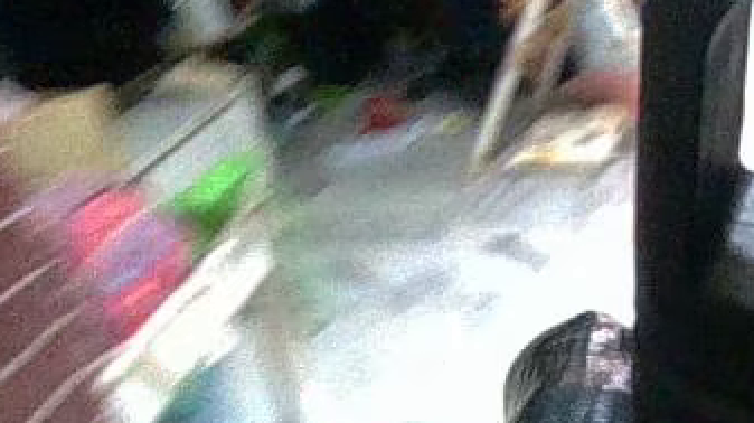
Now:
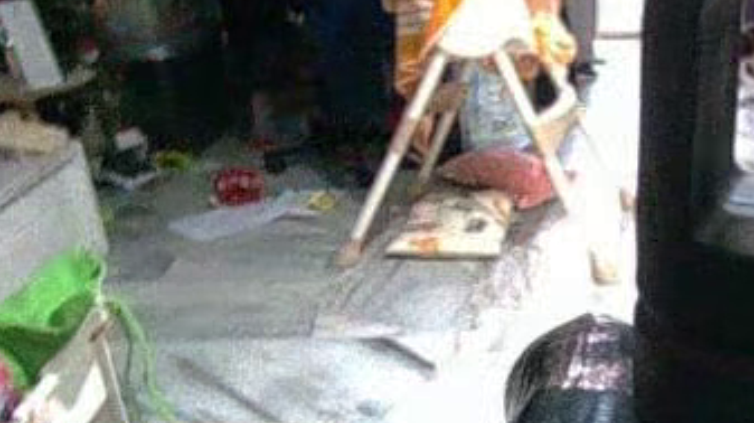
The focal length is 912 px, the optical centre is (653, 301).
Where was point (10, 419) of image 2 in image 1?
[189, 279]
